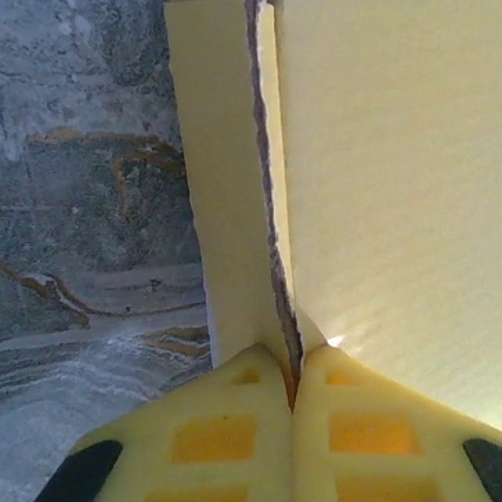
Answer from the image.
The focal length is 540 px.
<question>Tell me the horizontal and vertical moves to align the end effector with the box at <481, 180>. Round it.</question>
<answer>0.04 metres right; 0.03 metres up.</answer>
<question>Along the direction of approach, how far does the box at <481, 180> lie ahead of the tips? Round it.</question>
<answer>0.03 metres.</answer>
